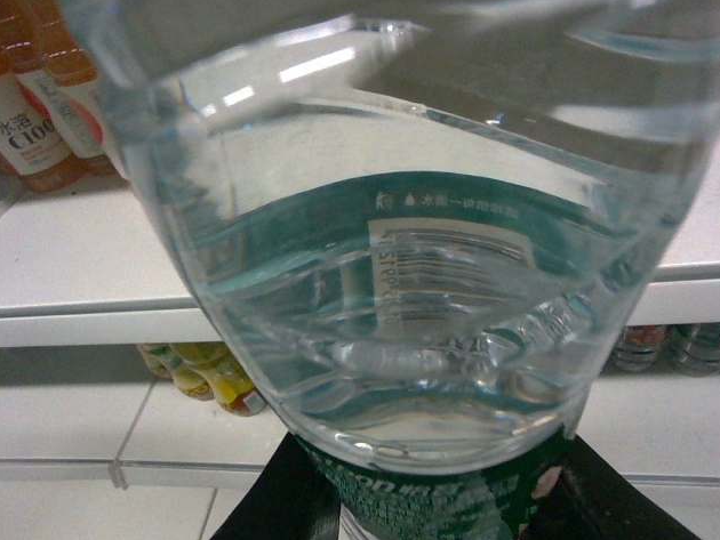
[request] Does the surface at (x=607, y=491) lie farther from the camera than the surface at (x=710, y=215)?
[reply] No.
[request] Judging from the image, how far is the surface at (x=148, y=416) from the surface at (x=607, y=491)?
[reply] 641 millimetres.
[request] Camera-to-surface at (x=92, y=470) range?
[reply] 573 millimetres.
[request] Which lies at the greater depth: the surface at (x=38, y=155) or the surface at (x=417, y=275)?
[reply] The surface at (x=38, y=155).
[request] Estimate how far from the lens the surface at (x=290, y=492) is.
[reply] 64 millimetres.
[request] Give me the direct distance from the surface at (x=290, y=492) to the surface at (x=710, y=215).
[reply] 286 millimetres.
